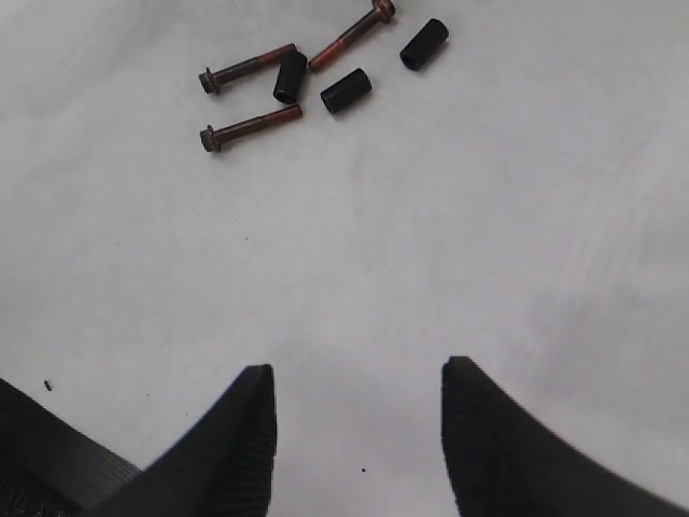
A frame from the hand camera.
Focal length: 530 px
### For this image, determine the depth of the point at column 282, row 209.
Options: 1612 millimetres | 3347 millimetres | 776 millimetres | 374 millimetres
374 millimetres

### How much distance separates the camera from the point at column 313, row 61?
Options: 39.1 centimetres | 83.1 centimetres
39.1 centimetres

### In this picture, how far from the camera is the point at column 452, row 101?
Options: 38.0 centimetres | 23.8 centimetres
38.0 centimetres

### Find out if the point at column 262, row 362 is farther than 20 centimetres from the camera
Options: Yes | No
Yes

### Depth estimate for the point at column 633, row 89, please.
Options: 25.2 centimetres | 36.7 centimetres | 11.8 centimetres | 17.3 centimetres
36.7 centimetres

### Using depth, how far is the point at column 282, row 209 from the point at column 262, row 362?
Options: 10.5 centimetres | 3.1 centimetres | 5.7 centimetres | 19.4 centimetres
10.5 centimetres

